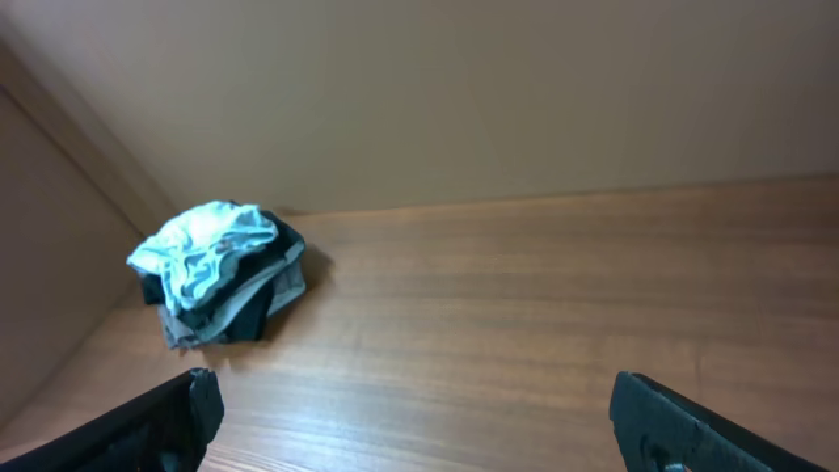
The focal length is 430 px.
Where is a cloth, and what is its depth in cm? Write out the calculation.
Location: (219, 231)
Endpoints: (161, 283), (255, 204)
Size in pixels = √((255 − 161)² + (283 − 204)²) = 123 px
Actual size ≈ 19.6 cm
Distance from the camera = focal length × actual size ÷ size in pixels = 430 × 19.6 ÷ 123 = 68.5 cm
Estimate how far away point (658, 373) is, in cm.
47.8
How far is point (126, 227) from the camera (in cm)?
101.6
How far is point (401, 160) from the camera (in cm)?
77.6
